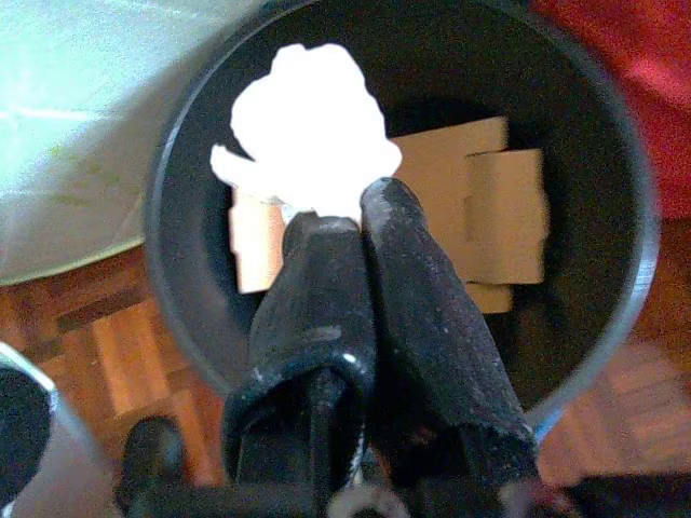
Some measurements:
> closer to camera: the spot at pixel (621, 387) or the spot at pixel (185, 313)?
the spot at pixel (185, 313)
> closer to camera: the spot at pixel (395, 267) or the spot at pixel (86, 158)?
the spot at pixel (395, 267)
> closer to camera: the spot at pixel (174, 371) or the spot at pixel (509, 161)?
the spot at pixel (509, 161)
